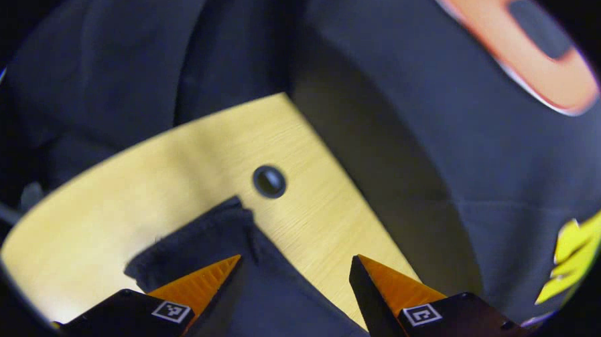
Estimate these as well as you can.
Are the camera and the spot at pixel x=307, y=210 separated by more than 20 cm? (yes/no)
yes
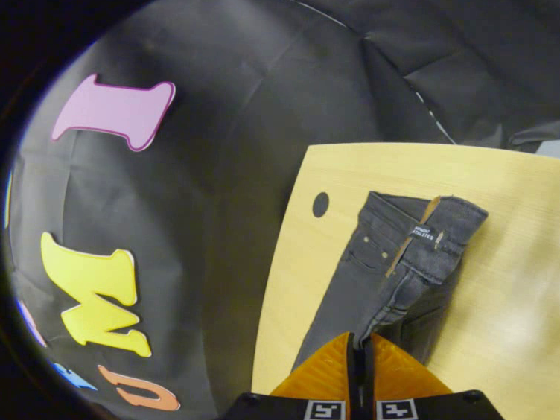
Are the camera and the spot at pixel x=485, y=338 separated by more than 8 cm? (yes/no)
yes
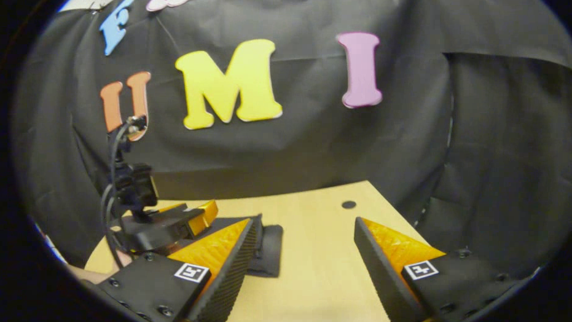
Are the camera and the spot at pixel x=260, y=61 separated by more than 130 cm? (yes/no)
no
